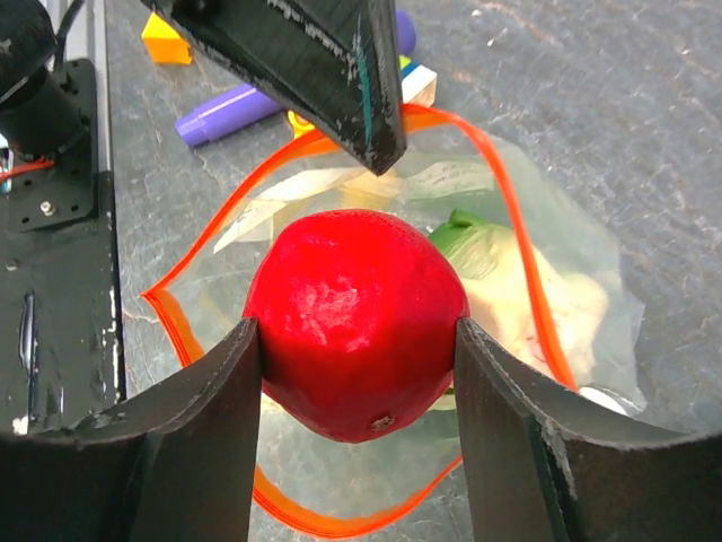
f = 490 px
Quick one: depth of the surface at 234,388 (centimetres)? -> 10.0 centimetres.
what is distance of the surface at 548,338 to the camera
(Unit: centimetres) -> 15.6 centimetres.
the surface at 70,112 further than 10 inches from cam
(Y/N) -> Y.
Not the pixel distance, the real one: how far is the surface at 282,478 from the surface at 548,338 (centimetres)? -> 21.9 centimetres.
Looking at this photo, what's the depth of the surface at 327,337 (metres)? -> 0.128 metres.
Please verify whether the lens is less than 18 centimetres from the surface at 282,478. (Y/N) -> N.
